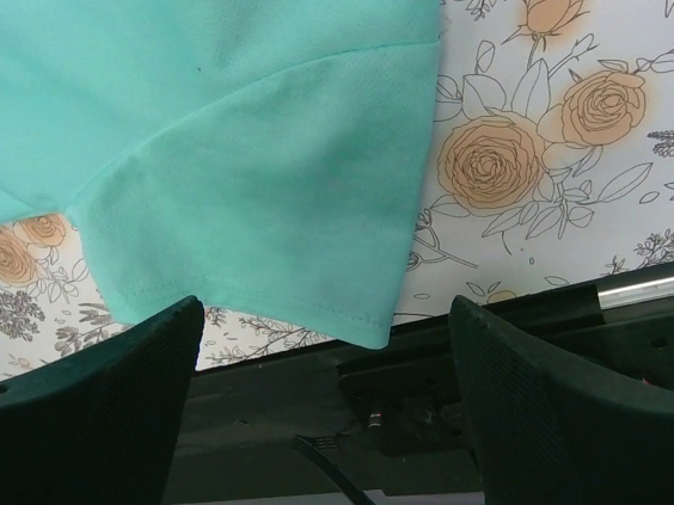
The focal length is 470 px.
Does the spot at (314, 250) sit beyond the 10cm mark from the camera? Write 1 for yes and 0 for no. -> 1
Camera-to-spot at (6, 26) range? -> Close to 18.3cm.
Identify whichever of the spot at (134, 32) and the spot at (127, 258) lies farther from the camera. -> The spot at (127, 258) is the more distant one.
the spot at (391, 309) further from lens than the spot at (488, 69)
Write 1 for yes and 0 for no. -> 1
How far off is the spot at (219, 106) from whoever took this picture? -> 18.4cm, roughly.
